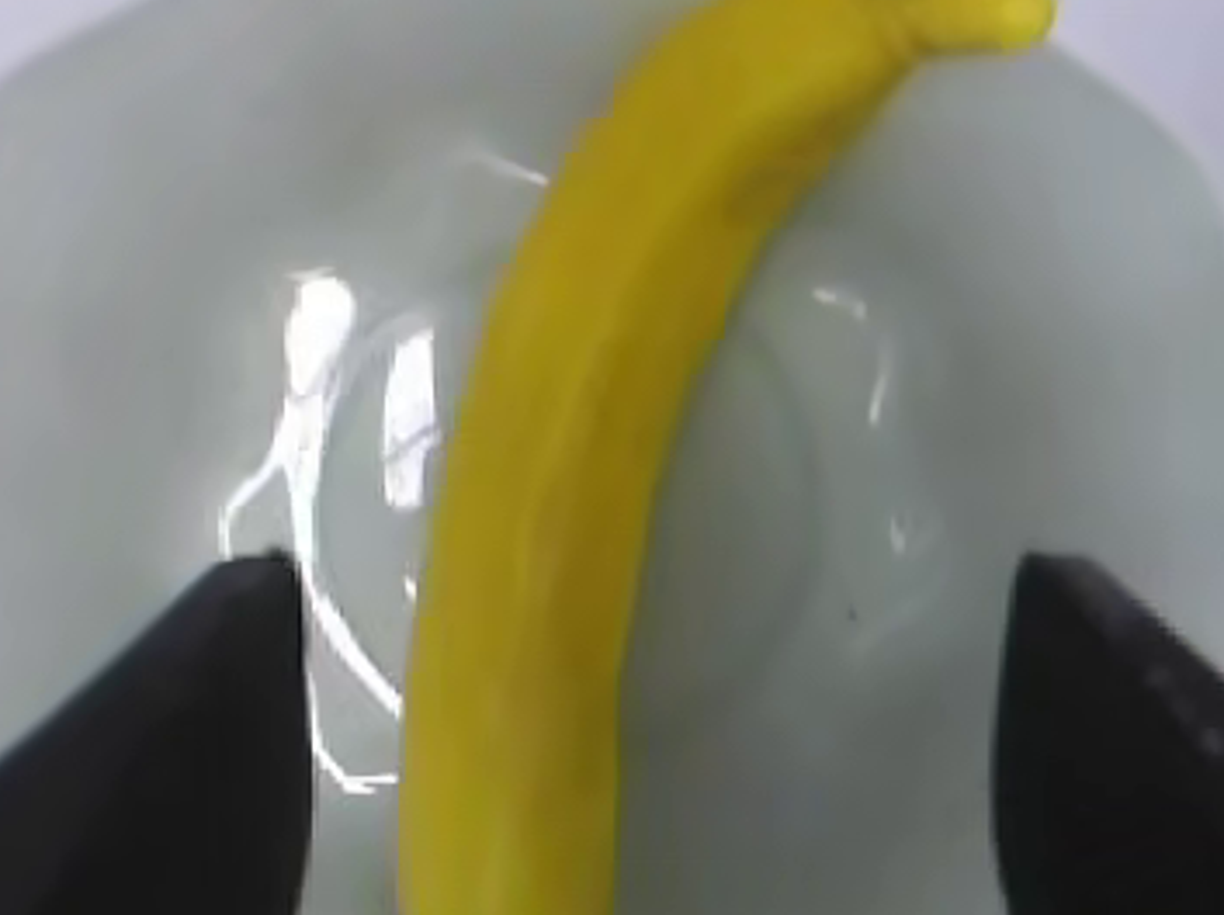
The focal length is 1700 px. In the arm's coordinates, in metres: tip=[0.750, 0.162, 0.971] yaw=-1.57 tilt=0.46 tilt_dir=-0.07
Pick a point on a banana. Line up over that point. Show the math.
Banana: pixel (598, 490)
Spot straight below the gripper: (594, 496)
Error right in the picture ≈ 0.001 m
Error up in the picture ≈ 0.001 m
Picture right, in the arm's axes = (cos(yaw), sin(yaw)) = (cos(-1.57), sin(-1.57)) = (0.001, -1.000)
Picture up, in the arm's axes = (-sin(yaw), cos(yaw)) = (1.000, 0.001)
Move = error right * picture right + error up * picture up = 0.001 * (0.001, -1.000) + 0.001 * (1.000, 0.001) = (0.001, -0.001) m
Goal = tip + move = (0.750, 0.162) + (0.001, -0.001) = (0.751, 0.161) m
Length of the move = sqrt(0.001^2 + (-0.001)^2) = 0.001 m
Lined up already (within 0.02 m)? 0.001 < 0.02, so yes
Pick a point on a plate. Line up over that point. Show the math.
Plate: pixel (91, 324)
Spot straight below the gripper: (594, 496)
Error right in the picture ≈ -0.083 m
Error up in the picture ≈ 0.028 m
Picture right, in the arm's axes = (cos(yaw), sin(yaw)) = (cos(-1.57), sin(-1.57)) = (0.001, -1.000)
Picture up, in the arm's axes = (-sin(yaw), cos(yaw)) = (1.000, 0.001)
Move = error right * picture right + error up * picture up = -0.083 * (0.001, -1.000) + 0.028 * (1.000, 0.001) = (0.028, 0.083) m
Goal = tip + move = (0.750, 0.162) + (0.028, 0.083) = (0.778, 0.245) m
Length of the move = sqrt(0.028^2 + 0.083^2) = 0.088 m
Lined up already (within 0.02 m)? 0.088 >= 0.02, so no
